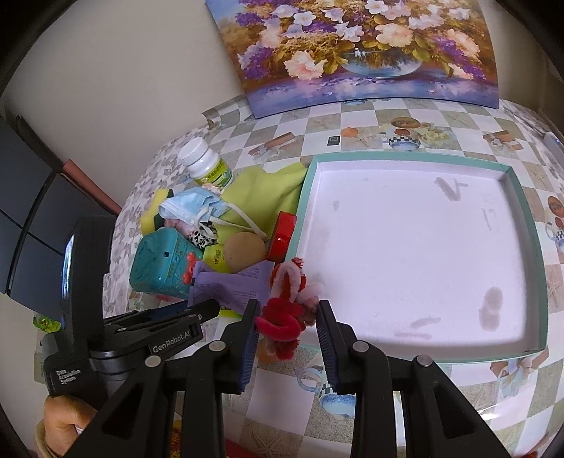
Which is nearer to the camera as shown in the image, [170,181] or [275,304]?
[275,304]

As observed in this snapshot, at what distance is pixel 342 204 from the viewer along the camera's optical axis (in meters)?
0.25

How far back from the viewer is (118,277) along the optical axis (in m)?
0.40

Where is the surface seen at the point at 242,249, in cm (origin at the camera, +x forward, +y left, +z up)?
(23.9, 4.8, -0.1)

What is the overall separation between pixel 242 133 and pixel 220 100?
0.21 m

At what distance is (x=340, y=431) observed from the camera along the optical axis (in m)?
0.14

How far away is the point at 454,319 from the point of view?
152 millimetres

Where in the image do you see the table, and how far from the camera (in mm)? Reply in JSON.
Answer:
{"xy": [416, 142], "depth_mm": 256}

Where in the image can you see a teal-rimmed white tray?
(521, 225)

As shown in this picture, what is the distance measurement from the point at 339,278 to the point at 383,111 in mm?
324

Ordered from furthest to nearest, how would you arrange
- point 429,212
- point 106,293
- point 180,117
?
point 180,117, point 106,293, point 429,212

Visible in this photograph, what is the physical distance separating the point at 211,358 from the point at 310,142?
35.3 cm

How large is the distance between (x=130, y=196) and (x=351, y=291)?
2.383ft

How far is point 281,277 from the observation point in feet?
0.40

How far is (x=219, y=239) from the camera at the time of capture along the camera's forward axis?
0.881 ft

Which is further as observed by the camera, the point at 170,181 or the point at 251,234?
the point at 170,181

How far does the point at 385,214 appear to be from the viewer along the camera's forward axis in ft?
0.74

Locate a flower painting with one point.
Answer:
[356,49]

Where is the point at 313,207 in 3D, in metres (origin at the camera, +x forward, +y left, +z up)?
(0.266, -0.035, 0.051)

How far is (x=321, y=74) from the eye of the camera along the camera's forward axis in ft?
1.09
